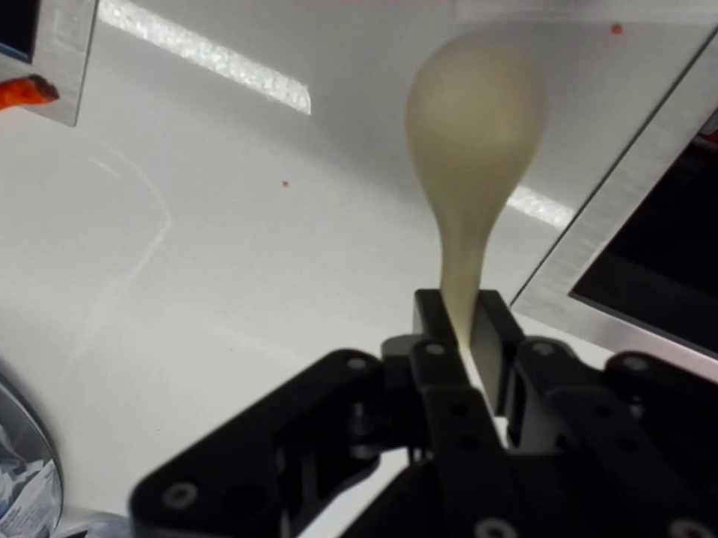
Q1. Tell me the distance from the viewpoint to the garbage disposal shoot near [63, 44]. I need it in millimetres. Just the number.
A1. 180

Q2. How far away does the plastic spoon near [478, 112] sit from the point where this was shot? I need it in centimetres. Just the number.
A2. 14.5

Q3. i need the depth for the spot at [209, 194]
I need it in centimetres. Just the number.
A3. 20.6

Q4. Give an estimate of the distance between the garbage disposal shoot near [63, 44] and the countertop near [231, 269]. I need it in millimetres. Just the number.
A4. 97

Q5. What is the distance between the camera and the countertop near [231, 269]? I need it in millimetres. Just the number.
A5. 223

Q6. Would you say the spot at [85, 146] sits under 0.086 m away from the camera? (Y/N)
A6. N

